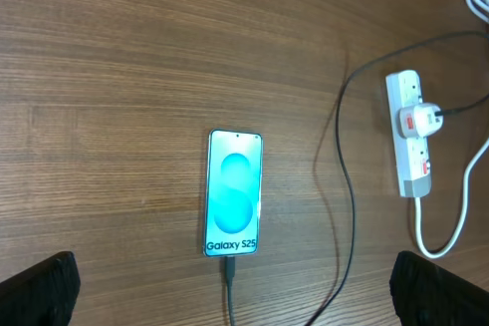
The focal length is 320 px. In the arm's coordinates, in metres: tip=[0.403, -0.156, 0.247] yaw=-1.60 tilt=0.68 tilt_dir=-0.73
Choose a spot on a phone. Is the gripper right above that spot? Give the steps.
Phone: at (235, 148)
Spot straight below the gripper: (116, 196)
Error right in the image ≈ 0.130 m
Error up in the image ≈ 0.055 m
Image right, in the arm's axes = (cos(yaw), sin(yaw)) = (cos(-1.60), sin(-1.60)) = (-0.029, -1.000)
Image up, in the arm's axes = (-sin(yaw), cos(yaw)) = (1.000, -0.029)
Move = error right * image right + error up * image up = 0.130 * (-0.029, -1.000) + 0.055 * (1.000, -0.029) = (0.051, -0.132) m
New position = tip + move = (0.403, -0.156) + (0.051, -0.132) = (0.454, -0.288) m
Distance to move = sqrt(0.051^2 + (-0.132)^2) = 0.142 m
Lined up (within 0.02 m)? 0.142 >= 0.02, so no
